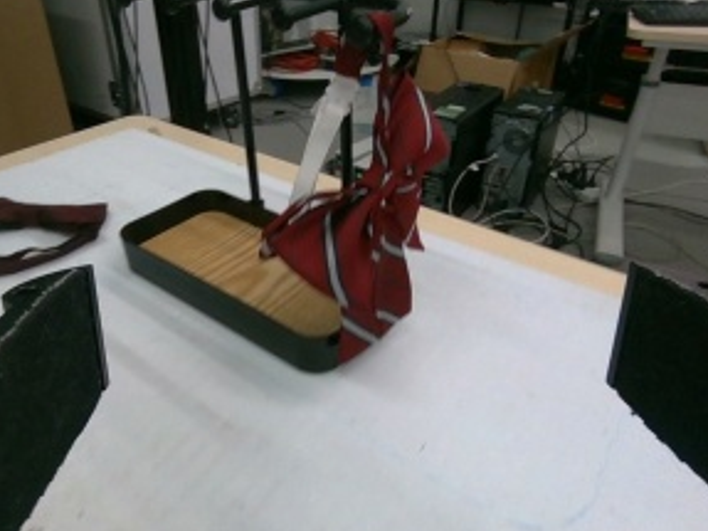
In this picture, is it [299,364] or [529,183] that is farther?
[529,183]

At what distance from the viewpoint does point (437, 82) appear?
8.491 ft

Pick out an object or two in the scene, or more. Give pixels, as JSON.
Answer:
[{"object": "tie", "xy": [363, 238]}]

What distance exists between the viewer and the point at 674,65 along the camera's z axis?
2271mm

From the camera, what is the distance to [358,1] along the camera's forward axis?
0.280m

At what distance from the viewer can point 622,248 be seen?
155.4cm

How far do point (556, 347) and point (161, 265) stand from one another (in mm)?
262

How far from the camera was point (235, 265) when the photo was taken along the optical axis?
387 mm

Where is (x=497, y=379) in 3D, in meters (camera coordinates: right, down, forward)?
(0.081, 0.065, 0.320)

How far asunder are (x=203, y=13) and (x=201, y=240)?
1.170m

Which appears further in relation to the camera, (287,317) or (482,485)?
(287,317)

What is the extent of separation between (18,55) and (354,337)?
189.3 centimetres

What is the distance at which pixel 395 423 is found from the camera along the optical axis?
0.289 meters

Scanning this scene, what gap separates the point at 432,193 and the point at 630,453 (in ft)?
4.734

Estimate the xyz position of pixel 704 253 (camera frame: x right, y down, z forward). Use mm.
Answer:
(1015, -37, 1671)

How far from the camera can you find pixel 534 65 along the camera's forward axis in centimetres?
244.2

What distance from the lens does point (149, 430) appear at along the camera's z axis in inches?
10.79

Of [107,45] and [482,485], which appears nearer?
[482,485]
